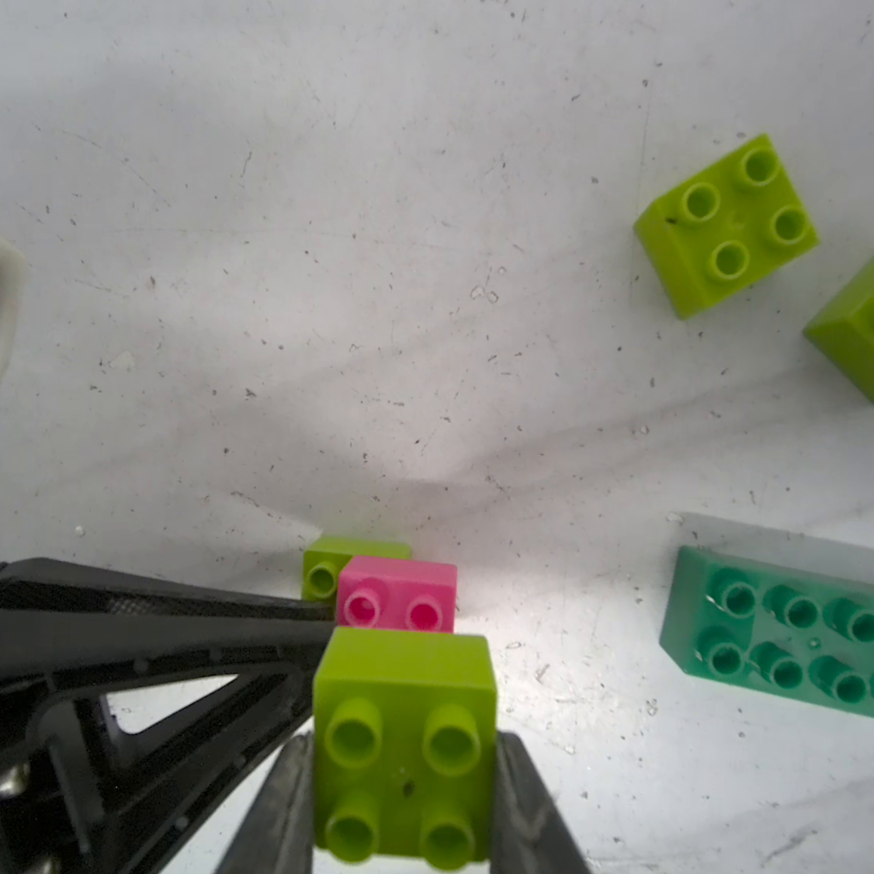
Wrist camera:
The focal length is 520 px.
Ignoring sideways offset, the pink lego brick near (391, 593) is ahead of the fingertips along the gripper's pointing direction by 5 centimetres.
